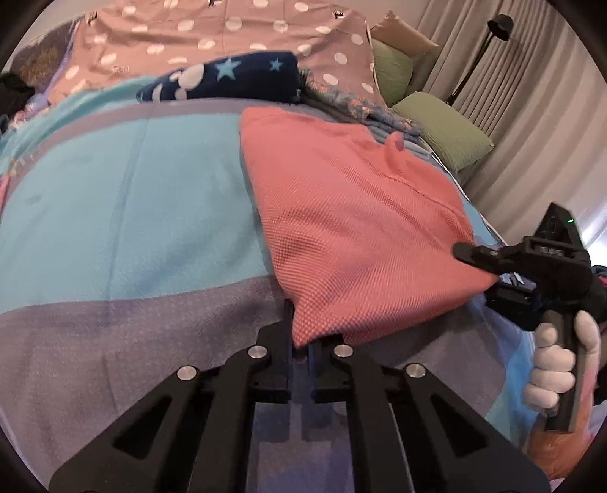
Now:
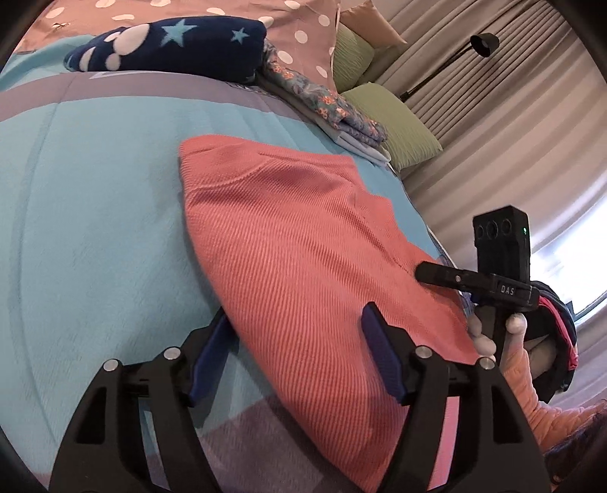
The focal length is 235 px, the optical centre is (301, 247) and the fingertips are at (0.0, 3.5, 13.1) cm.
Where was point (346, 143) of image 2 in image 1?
[377, 136]
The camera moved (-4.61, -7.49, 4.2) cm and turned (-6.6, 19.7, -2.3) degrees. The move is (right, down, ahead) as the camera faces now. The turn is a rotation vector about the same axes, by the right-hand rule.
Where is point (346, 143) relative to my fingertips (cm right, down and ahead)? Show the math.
Same point in image 1: (377, 136)
Lens distortion: too large to triangulate
Estimated depth ≈ 31.2 cm
Right of the camera ≈ 6.6 cm
Down from the camera ≈ -15.0 cm
From the fingertips = (right, down, depth) − fingertips = (6.6, -15.0, 31.2) − (0.0, 3.5, 13.1) = (6.6, -18.5, 18.1) cm
Between the fingers? no
